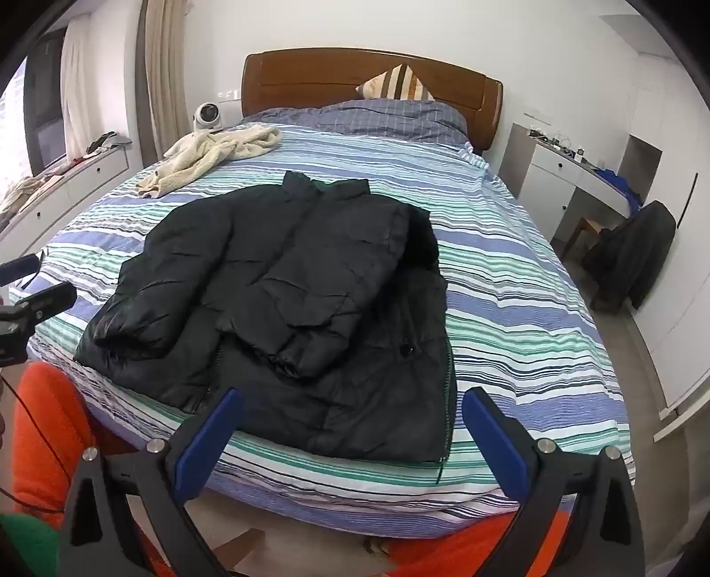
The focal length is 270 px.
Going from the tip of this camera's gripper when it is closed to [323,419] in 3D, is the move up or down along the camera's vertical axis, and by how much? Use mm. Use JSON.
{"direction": "down", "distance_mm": 63}

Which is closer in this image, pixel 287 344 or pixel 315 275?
pixel 287 344

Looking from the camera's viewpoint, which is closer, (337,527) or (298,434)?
(298,434)

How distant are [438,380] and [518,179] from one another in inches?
69.67

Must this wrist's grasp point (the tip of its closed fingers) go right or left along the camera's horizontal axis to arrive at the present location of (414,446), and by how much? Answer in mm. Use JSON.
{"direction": "right", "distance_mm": 52}

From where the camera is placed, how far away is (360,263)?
0.971ft

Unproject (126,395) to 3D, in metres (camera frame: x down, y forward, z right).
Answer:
(0.114, 0.245, -0.289)

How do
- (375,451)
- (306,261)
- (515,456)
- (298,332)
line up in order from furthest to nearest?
(306,261), (298,332), (375,451), (515,456)

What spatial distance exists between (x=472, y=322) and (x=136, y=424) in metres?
0.51

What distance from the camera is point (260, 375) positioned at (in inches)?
9.24

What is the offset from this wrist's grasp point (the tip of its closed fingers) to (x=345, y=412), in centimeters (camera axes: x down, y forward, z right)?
(5.7, 9.9, -0.6)

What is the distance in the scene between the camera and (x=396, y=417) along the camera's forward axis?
0.726 ft

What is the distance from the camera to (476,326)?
14.59 inches

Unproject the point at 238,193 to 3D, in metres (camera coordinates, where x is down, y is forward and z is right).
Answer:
(-0.268, 0.561, -0.265)

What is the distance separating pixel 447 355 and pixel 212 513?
75.3cm

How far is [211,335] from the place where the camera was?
260mm

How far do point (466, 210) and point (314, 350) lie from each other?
592 millimetres

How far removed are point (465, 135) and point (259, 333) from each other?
1695 millimetres

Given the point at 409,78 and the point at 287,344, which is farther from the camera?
the point at 409,78

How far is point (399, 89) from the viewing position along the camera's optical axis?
123.8 cm

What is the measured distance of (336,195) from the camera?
575 millimetres

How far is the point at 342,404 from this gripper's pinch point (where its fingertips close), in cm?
11.5

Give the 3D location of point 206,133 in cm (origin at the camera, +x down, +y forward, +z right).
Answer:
(-68.3, 79.6, -57.1)

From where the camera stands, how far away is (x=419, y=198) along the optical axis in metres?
0.67

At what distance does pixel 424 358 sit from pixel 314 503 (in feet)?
0.70

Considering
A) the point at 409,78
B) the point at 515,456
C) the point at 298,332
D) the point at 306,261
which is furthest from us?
the point at 409,78

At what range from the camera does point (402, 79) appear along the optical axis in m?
1.20
